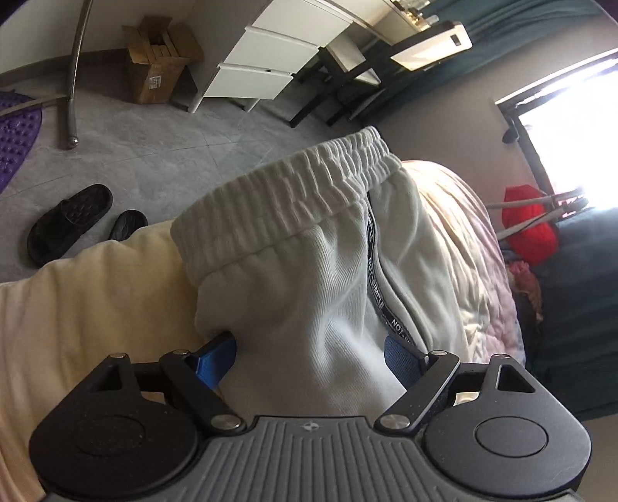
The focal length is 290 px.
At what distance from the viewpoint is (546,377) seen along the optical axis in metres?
1.417

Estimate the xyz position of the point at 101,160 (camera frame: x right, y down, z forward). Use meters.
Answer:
(-0.659, -0.339, 0.674)

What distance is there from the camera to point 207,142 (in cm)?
95.2

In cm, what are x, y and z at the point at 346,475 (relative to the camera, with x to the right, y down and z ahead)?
(0.6, 3.9, 4.4)

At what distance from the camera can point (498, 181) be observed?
4.613 ft

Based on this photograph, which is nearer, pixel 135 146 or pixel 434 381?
pixel 434 381

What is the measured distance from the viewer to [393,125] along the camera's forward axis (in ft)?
5.547

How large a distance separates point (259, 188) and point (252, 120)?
3.937 feet

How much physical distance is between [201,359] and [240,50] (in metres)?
0.965

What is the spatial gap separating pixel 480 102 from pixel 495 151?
1.028 ft

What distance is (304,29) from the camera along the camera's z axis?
2.302 ft

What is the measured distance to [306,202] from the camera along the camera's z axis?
0.437 feet

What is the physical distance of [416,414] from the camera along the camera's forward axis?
63mm

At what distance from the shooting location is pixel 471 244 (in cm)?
51.1

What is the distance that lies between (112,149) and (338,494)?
3.353ft

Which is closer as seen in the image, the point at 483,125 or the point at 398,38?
the point at 398,38

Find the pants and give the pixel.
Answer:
(309, 278)

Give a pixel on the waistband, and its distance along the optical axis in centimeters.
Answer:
(286, 193), 13.0 centimeters

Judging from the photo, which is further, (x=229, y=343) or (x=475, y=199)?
(x=475, y=199)
